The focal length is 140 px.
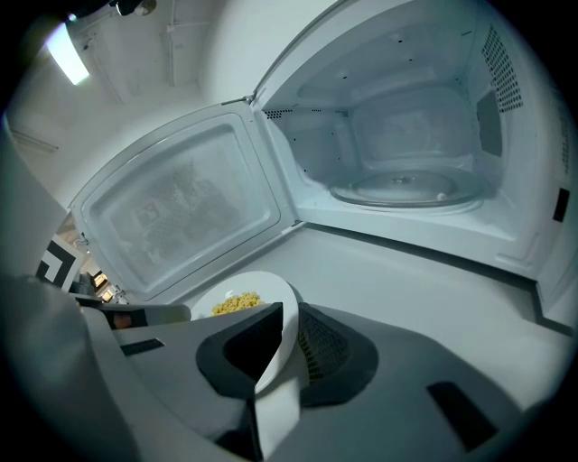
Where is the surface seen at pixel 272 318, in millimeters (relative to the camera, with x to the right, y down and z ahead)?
(-12, 60, 88)

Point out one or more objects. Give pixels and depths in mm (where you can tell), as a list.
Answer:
- grey counter (424,280)
- glass turntable (397,189)
- food (237,303): 139 mm

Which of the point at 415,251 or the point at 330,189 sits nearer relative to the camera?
the point at 415,251

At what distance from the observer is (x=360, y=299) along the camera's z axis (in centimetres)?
11.0

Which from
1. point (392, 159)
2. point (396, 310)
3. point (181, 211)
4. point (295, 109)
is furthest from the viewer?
point (392, 159)

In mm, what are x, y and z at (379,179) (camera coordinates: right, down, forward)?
(182, -111, 234)

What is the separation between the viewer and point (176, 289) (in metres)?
0.180

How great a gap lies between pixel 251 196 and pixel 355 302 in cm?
20.3

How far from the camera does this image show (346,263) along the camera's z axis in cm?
15.3

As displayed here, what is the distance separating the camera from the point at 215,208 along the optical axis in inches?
7.69

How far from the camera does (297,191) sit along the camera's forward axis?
0.240 meters

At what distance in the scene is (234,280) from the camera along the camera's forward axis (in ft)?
0.513

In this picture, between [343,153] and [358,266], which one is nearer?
[358,266]

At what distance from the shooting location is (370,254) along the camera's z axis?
0.149 metres

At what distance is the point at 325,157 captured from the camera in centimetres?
29.3

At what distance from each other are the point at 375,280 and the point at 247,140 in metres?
0.250

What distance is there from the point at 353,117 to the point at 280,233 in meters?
0.364

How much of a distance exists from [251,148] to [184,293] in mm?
263
